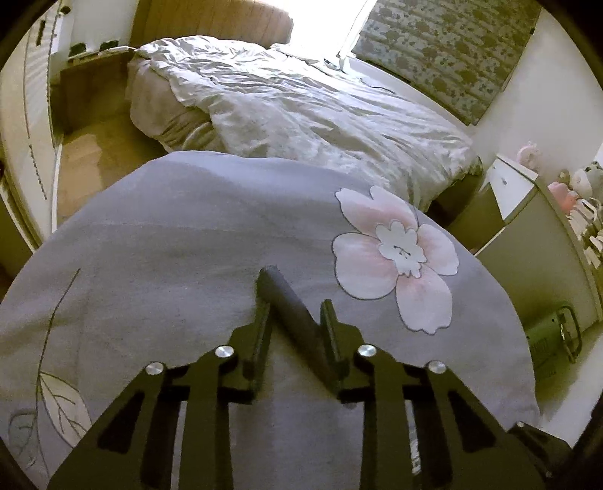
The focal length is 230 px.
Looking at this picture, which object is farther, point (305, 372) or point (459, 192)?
point (459, 192)

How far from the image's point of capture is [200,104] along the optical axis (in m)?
0.471

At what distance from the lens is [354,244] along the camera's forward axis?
18.2 cm

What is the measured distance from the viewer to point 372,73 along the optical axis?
1420 mm

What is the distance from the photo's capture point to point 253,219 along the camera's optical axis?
6.16 inches

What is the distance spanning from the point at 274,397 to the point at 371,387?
2.36 inches

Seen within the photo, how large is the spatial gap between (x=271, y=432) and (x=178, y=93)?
0.884 meters

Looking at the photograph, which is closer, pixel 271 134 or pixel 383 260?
pixel 383 260

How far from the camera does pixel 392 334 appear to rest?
14.5 centimetres

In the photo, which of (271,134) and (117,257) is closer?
(117,257)

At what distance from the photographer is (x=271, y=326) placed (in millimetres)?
111

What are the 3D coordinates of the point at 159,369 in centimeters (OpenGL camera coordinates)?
(-5.1, -4.3, -6.7)

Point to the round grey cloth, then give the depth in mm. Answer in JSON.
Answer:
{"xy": [170, 245], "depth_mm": 123}

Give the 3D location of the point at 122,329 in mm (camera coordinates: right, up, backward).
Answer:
(-87, -39, -87)

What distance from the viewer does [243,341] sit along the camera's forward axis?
0.090 metres

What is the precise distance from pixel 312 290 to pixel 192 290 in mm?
73

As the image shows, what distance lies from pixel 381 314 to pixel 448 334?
72mm

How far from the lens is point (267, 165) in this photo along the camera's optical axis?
0.654ft

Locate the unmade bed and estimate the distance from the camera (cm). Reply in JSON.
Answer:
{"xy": [302, 102], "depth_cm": 60.0}
